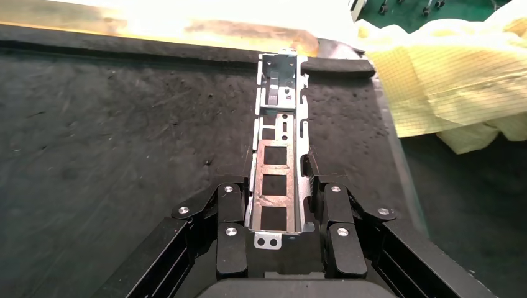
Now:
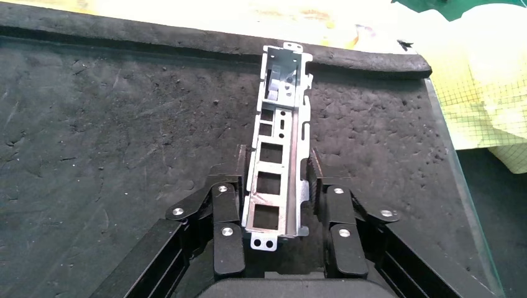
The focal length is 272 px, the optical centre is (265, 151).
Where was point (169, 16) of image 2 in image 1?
[175, 36]
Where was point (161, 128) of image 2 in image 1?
[171, 113]
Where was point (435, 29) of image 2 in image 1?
[388, 41]
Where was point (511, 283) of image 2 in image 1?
[453, 238]
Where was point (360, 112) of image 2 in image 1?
[320, 101]
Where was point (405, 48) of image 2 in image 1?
[360, 55]
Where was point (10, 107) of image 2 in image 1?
[65, 100]
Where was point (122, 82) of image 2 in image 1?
[142, 83]
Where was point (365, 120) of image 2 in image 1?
[324, 107]
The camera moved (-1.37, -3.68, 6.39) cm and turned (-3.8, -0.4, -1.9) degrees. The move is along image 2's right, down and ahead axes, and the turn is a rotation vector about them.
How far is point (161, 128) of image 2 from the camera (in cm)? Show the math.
Match in image 1: (171, 113)
Lens distortion: small
With the camera's turn undone = (171, 113) rotated by (3.8, 0.4, 1.9) degrees = (174, 91)
Shift in y = 91 - 128 = -37 px
Pixels from centre = 91 - 151 = -60 px
Depth = (focal length * move down - pixels from centre * move ahead) / shift = (272 * (-3.68) - (-60) * 6.39) / (-37) = (-1000.96 - (-383.4)) / (-37) = -617.56 / (-37) = 16.7 cm
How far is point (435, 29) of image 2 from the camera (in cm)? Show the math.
Match in image 1: (388, 41)
Lens distortion: small
With the camera's turn undone = (388, 41) rotated by (3.8, 0.4, 1.9) degrees = (398, 23)
Shift in x = 398 - 435 = -37 px
Pixels from centre = 398 - 265 = 133 px
Depth = (focal length * move right - pixels from centre * move ahead) / shift = (272 * (-1.37) - 133 * 6.39) / (-37) = (-372.64 - 849.87) / (-37) = -1222.51 / (-37) = 33.0 cm
